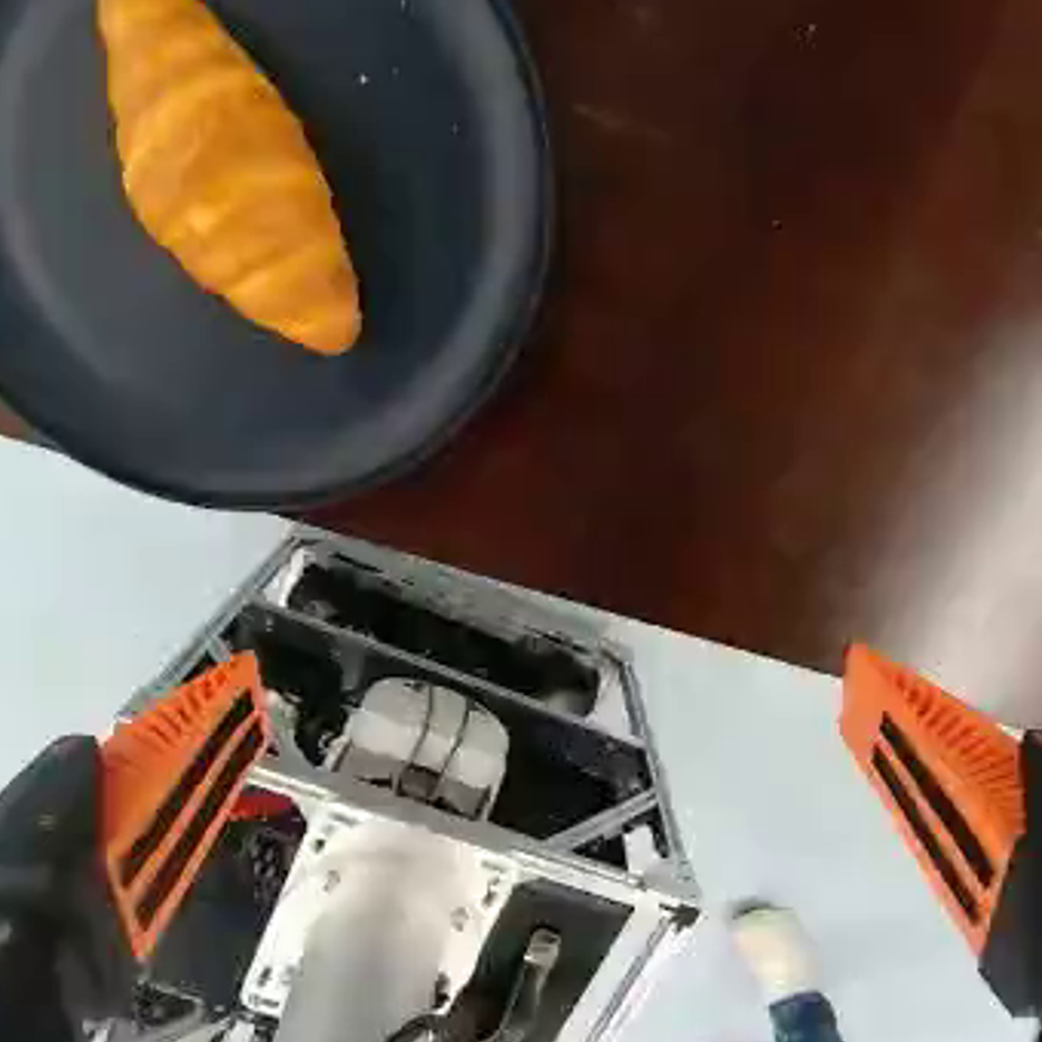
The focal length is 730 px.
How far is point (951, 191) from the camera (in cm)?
30.3
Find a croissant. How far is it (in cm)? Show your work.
Location: (228, 191)
Endpoints: (138, 218), (293, 115)
Size in pixels = √((293 − 138)² + (218 − 115)²) = 186 px
Real size ≈ 6.7 cm
Distance = focal length × real size ÷ size in pixels = 730 × 6.7 ÷ 186 = 26.3 cm
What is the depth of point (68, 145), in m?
0.283
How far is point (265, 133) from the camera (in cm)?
25.3
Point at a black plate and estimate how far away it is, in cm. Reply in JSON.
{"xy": [363, 1], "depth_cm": 26.9}
